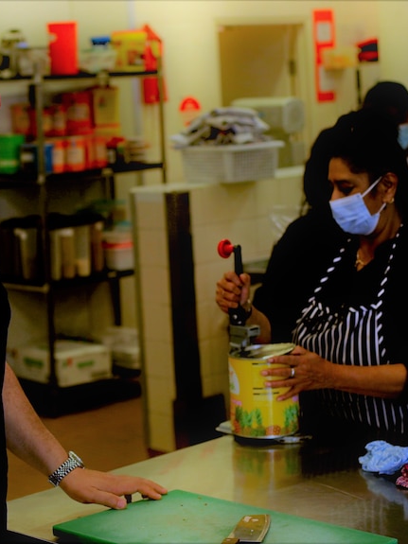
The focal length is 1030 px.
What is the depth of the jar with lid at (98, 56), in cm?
617.2
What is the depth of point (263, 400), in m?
2.141
